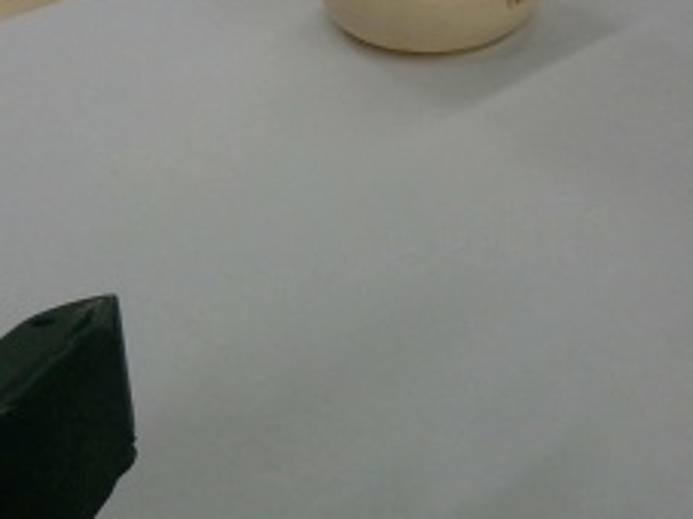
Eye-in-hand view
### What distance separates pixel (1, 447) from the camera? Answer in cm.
Its depth is about 6.7 cm.

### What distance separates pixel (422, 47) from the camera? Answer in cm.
Its depth is about 28.6 cm.

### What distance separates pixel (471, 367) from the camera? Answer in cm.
Its depth is about 18.4 cm.

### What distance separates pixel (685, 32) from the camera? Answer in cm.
Its depth is about 29.6 cm.

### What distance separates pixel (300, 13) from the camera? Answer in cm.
Its depth is about 33.8 cm.

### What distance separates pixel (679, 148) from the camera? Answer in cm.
Its depth is about 24.0 cm.

